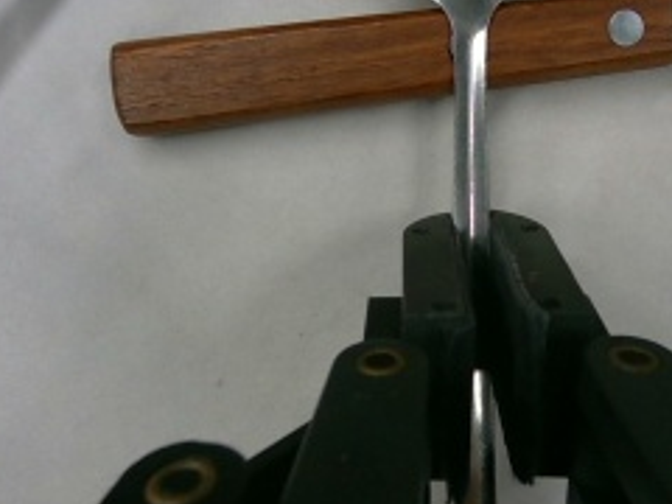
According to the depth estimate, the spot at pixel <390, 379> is 6.4 centimeters from the camera.
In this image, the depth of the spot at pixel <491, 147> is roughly 11.0 centimeters.
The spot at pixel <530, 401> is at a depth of 7.0 centimeters.
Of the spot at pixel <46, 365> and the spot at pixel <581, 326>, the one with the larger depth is the spot at pixel <46, 365>.
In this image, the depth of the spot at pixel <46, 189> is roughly 12.1 centimeters.
